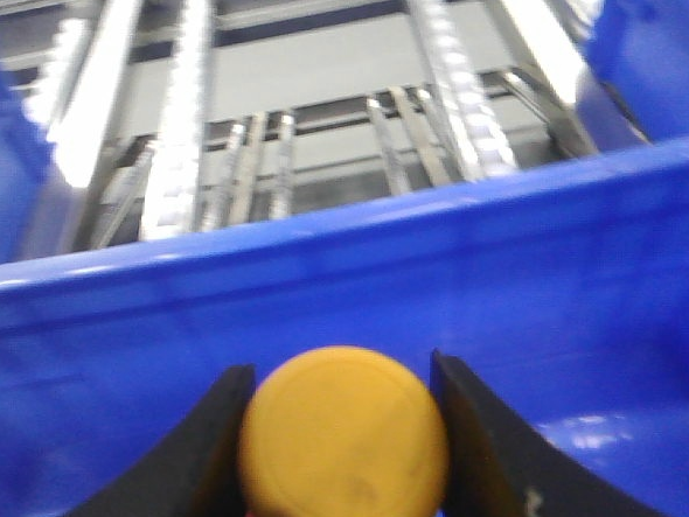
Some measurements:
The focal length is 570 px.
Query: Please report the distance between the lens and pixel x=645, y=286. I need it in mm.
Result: 317 mm or so.
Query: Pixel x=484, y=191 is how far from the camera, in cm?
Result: Looks like 25.3 cm.
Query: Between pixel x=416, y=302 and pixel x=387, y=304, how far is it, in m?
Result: About 0.016 m, straight-line.
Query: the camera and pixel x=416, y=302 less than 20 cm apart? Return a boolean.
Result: false
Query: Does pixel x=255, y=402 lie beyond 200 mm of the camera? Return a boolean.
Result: false
